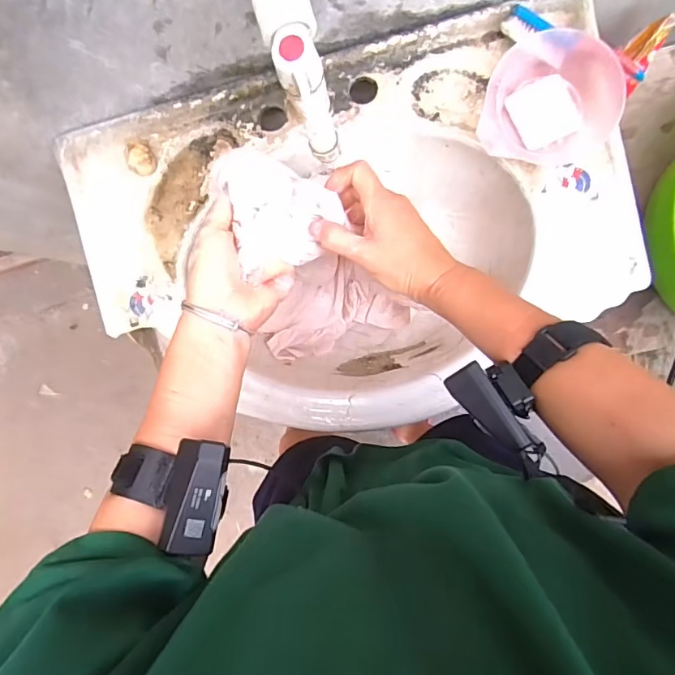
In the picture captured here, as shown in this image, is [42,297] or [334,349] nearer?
[334,349]

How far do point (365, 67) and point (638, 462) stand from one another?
456 millimetres

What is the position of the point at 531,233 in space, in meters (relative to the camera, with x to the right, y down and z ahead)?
(0.215, -0.115, 0.521)

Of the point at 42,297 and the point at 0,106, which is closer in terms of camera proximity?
the point at 0,106

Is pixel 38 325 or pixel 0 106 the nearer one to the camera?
pixel 0 106

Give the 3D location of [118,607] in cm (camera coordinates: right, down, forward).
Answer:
(-12.0, 14.8, 25.8)

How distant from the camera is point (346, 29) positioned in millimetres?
471

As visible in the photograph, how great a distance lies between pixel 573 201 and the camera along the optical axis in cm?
51.1

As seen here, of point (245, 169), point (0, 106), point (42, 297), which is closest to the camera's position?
point (245, 169)

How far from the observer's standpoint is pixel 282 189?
15.48 inches

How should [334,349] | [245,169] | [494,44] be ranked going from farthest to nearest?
1. [334,349]
2. [494,44]
3. [245,169]

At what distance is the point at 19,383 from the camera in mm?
1423

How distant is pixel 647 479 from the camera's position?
10.62 inches

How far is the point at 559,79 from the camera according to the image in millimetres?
490

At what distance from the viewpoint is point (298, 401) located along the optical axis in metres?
0.539

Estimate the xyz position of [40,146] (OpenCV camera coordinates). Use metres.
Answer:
(-0.339, -0.218, 0.537)

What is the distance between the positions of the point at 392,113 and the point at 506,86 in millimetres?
120

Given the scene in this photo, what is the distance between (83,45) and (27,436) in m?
1.411

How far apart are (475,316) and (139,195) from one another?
1.325ft

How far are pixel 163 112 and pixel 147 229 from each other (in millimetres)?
128

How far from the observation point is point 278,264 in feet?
1.266

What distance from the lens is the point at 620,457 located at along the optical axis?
0.286 m
